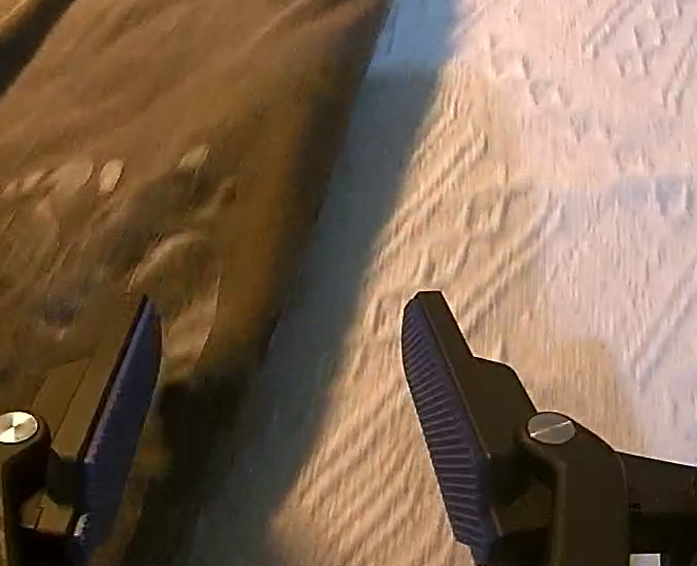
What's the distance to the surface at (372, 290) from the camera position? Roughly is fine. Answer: 16 centimeters
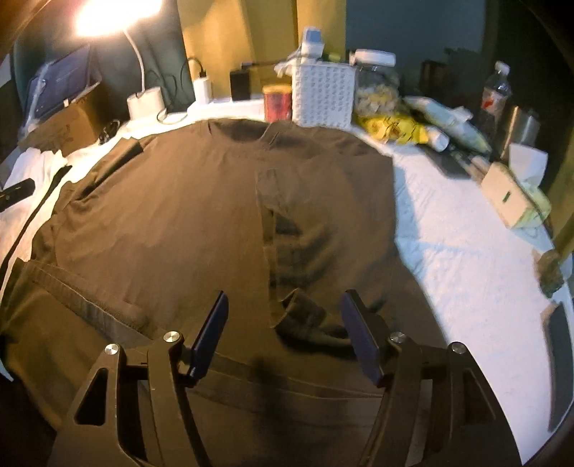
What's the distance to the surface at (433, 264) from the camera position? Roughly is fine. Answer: 16 centimeters
